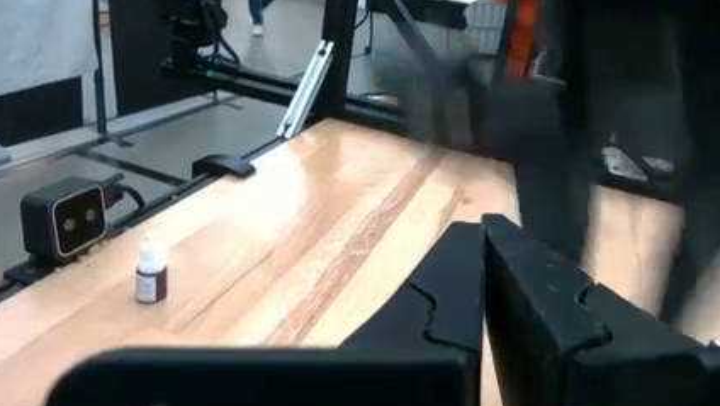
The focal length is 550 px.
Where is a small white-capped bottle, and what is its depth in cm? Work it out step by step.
Location: (150, 289)
Edges: (151, 240), (151, 303)
Size in the image = 303 - 240 = 63 px
True size ~ 4.4 cm
Distance from the camera = focal length * true size / size in the image = 550 * 4.4 / 63 = 38.4 cm
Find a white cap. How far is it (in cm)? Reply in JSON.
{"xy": [150, 250], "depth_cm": 35.9}
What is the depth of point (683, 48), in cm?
14.6
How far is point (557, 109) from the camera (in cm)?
16.1
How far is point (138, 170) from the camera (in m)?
2.348
